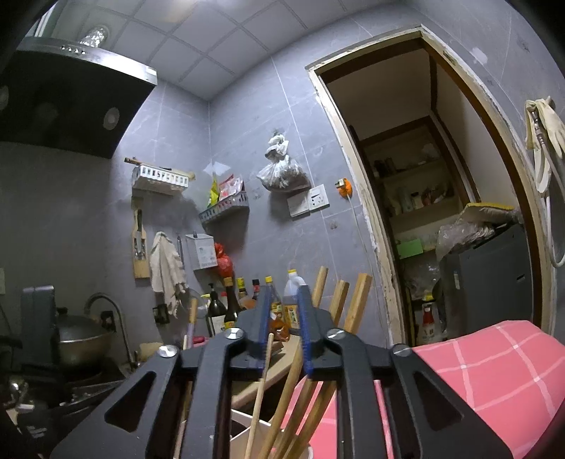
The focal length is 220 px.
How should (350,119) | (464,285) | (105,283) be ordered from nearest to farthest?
(105,283) < (464,285) < (350,119)

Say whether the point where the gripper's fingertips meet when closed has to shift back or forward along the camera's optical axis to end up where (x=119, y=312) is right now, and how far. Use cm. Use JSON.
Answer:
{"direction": "forward", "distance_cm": 37.7}

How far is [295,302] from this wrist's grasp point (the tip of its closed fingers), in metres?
0.674

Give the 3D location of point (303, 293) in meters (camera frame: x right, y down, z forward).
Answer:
(0.012, 0.030, 0.113)

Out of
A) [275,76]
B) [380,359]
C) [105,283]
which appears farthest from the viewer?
[275,76]

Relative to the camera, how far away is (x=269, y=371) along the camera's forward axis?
46.2cm

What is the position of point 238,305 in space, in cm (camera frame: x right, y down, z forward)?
(-16.7, 27.5, 82.0)

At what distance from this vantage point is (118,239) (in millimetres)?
680

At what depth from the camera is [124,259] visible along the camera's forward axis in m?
0.684

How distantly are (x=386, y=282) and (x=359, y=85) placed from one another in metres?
1.529

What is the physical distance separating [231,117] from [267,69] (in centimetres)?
39.8

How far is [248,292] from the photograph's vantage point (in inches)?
39.46

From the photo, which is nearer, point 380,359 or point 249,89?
point 380,359

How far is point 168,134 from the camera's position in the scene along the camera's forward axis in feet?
3.306

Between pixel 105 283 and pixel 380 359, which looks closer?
pixel 380 359

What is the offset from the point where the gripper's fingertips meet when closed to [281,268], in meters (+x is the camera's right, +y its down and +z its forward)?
(0.003, 0.102, 0.792)

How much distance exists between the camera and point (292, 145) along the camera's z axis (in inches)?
36.54

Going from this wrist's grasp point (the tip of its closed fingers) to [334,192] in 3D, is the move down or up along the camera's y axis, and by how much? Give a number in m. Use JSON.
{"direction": "up", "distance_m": 0.206}

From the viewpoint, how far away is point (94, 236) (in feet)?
1.947

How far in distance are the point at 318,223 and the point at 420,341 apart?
1.405 m

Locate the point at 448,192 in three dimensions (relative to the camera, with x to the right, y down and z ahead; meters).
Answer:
(1.542, -0.402, 1.529)

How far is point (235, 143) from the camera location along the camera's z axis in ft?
3.739

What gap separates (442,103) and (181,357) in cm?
206.0

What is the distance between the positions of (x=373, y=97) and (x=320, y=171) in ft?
4.375

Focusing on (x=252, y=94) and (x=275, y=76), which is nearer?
(x=275, y=76)

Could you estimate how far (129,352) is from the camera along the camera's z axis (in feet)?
1.575

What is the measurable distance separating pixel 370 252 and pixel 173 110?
4.377ft
